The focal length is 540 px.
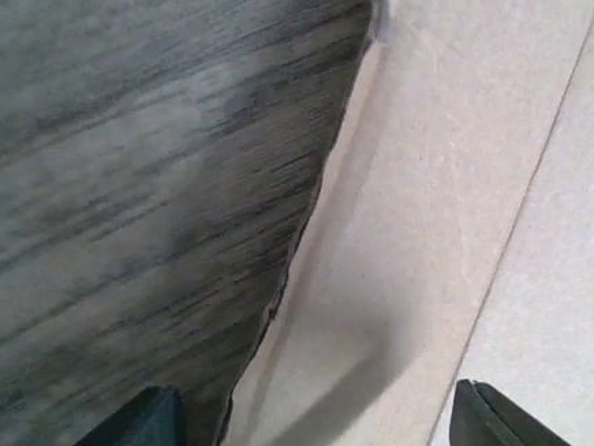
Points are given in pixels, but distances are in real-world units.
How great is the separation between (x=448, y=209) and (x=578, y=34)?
0.05 metres

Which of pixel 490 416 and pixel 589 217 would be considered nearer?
pixel 490 416

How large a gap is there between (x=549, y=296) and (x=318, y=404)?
63 millimetres

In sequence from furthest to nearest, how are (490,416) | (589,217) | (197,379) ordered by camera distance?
(589,217) → (197,379) → (490,416)

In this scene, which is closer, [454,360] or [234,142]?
[234,142]

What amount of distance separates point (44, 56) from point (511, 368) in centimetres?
11.7

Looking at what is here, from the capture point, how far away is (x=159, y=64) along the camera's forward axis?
9.0 centimetres

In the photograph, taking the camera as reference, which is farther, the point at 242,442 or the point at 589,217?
the point at 589,217

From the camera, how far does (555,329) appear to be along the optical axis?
13.0 cm

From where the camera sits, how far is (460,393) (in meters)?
0.09

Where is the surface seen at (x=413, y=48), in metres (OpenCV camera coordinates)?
(0.023, -0.034, 0.104)

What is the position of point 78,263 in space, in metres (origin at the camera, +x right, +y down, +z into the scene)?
(-0.037, 0.007, 0.090)

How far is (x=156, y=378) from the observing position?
0.10m

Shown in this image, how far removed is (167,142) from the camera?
0.09 meters

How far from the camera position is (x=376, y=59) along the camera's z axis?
0.336 ft

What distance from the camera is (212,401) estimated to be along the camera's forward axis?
0.10m

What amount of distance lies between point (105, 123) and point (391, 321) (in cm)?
6.7

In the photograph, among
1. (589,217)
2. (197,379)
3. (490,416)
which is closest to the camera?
(490,416)

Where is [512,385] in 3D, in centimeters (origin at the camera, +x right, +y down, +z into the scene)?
(5.2, 3.9, 12.8)

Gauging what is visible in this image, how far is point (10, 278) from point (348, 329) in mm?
62

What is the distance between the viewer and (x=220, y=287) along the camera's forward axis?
0.10 meters

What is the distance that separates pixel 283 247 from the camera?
0.10 m
